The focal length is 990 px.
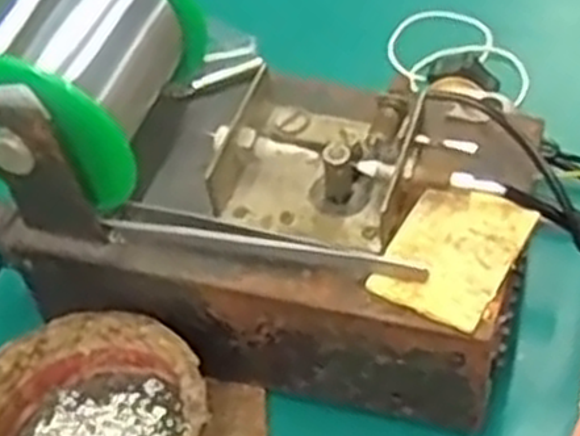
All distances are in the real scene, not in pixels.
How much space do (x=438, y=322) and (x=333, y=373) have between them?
0.058 m

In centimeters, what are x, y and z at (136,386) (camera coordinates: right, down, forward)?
(-6.0, 6.7, 40.1)

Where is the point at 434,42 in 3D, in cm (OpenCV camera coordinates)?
(7.9, -9.6, 54.2)

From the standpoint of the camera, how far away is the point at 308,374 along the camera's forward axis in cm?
37.7

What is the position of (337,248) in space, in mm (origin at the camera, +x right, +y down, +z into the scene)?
(17, 11, 353)

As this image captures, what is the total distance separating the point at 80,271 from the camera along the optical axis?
371mm

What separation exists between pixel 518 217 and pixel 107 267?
14.8 centimetres

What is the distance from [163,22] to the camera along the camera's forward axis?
1.228 feet

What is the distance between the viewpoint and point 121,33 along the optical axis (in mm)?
367

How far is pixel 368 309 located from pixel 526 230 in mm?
65

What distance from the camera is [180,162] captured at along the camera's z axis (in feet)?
1.275

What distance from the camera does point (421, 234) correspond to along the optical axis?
34.9cm

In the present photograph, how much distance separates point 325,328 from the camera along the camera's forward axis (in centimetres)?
35.1

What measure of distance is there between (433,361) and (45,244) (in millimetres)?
144

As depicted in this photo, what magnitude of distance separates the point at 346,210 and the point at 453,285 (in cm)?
5.3

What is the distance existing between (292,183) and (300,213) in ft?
0.054

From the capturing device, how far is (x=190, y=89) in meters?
0.411

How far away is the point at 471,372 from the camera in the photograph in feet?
1.124
